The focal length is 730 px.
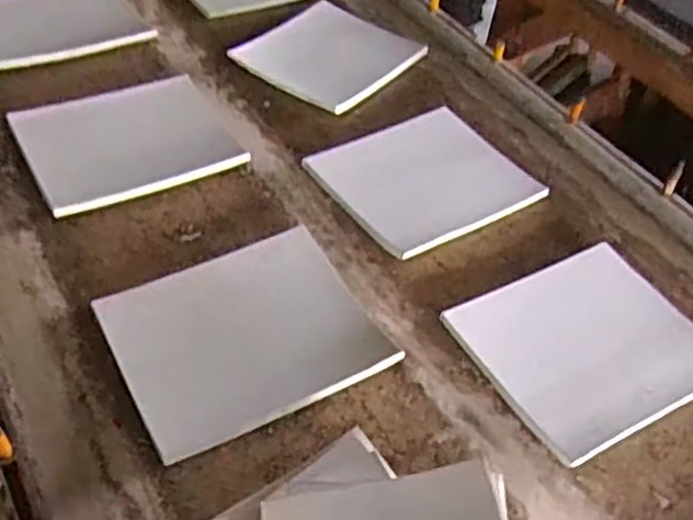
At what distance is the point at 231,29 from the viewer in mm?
1224

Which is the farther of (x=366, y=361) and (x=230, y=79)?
(x=230, y=79)

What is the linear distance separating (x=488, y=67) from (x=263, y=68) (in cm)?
36.3

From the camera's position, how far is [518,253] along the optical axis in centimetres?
94.1

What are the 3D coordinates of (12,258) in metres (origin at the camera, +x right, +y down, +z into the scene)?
(-0.391, -0.002, 0.866)

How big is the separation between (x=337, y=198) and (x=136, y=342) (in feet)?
1.090

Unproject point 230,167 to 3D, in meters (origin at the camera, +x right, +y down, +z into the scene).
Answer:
(-0.155, -0.125, 0.990)

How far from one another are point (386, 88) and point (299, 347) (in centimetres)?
51.7

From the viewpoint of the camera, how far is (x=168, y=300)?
2.648ft

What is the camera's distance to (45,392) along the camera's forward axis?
754 millimetres

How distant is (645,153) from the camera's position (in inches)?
71.66

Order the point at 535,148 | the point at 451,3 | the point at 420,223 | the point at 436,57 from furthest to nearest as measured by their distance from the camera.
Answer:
the point at 451,3, the point at 436,57, the point at 535,148, the point at 420,223

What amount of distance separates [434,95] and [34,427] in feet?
2.422

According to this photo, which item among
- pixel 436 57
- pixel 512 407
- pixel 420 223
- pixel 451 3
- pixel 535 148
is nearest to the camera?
pixel 512 407

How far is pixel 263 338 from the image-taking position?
31.23 inches

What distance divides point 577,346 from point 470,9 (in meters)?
1.919

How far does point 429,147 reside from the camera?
3.435 ft

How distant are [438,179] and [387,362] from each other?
1.034ft

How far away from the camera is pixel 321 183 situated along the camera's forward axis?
98.4cm

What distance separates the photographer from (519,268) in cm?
93.0

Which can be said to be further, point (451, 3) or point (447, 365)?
point (451, 3)

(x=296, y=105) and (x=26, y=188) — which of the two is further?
(x=296, y=105)

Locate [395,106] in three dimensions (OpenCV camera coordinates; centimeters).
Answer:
(7.4, -23.3, 111.7)
